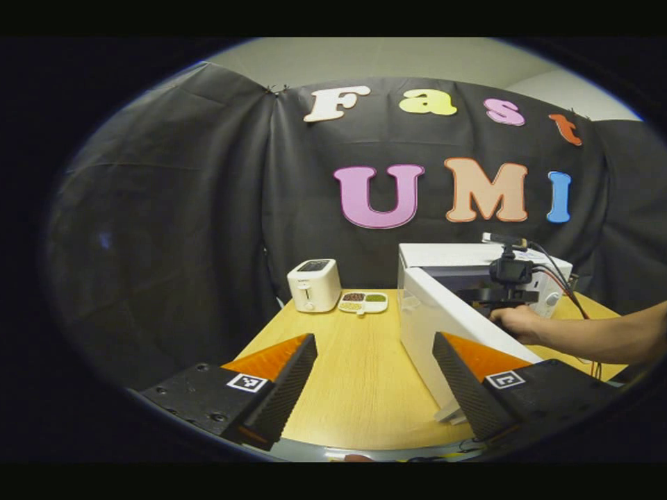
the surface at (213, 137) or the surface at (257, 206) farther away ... The surface at (257, 206)
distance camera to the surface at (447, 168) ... 67.2 centimetres
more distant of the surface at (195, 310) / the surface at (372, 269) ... The surface at (372, 269)
